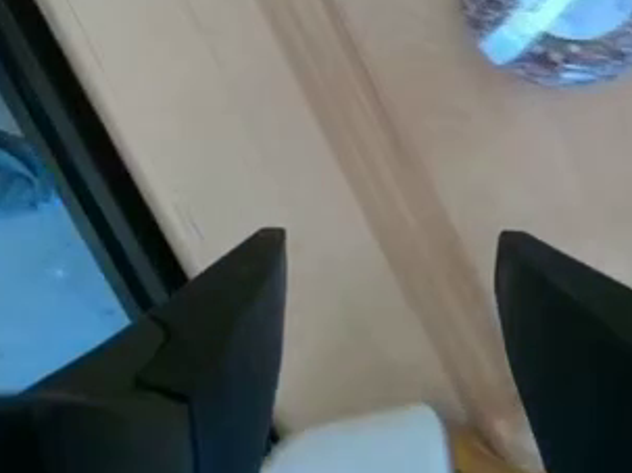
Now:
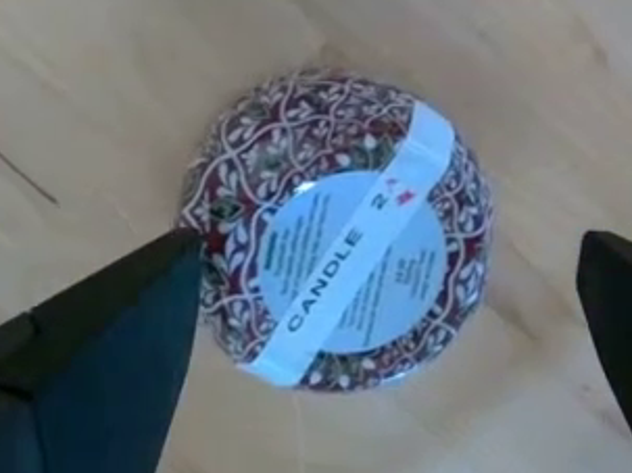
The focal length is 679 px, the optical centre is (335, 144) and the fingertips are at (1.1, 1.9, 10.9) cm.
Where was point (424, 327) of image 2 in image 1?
[621, 32]
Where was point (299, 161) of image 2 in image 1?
out of view
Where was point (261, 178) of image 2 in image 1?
out of view
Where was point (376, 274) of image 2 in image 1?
out of view
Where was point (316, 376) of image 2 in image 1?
[538, 48]
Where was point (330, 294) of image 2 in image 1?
out of view
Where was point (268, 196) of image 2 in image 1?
out of view
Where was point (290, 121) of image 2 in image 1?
out of view
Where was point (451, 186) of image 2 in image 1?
out of view
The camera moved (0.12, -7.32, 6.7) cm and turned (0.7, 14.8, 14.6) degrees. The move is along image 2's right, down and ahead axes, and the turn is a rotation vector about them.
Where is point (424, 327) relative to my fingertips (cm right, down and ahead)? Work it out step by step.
Match in image 1: (621, 32)
Lens distortion: small
Without the rotation = (621, 32) rotated by (-0.7, -14.8, -14.6) degrees = (399, 5)
Shift in y = 5 - 327 = -322 px
Pixels from centre = 5 - 144 = -139 px
Depth = (focal length × move down - pixels from centre × move ahead) / shift = (679 × (-7.32) - (-139) × 6.7) / (-322) = (-4970.28 - (-931.3)) / (-322) = -4038.98 / (-322) = 12.5 cm
Right of the camera = (x - centre x) × depth / focal length = (424 - 335) × 12.5 / 679 = 1.6 cm
Down from the camera = (y - centre y) × depth / focal length = (327 - 144) × 12.5 / 679 = 3.4 cm
Offset = (right, down, depth) - fingertips = (1.6, 3.4, 12.5) - (1.1, 1.9, 10.9) = (0.5, 1.5, 1.6) cm
Would the fingertips close on that exact spot? no
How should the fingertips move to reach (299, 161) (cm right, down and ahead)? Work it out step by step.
Match in image 1: out of view, so can't triangulate
Estimated depth ≈ 11.6 cm
Right of the camera = (x - centre x) × depth / focal length = (299 - 335) × 11.6 / 679 = -0.6 cm
Down from the camera = (y - centre y) × depth / focal length = (161 - 144) × 11.6 / 679 = 0.3 cm
Offset = (right, down, depth) - fingertips = (-0.6, 0.3, 11.6) - (1.1, 1.9, 10.9) = (-1.7, -1.6, 0.7) cm
Would the fingertips close on that exact spot? maybe
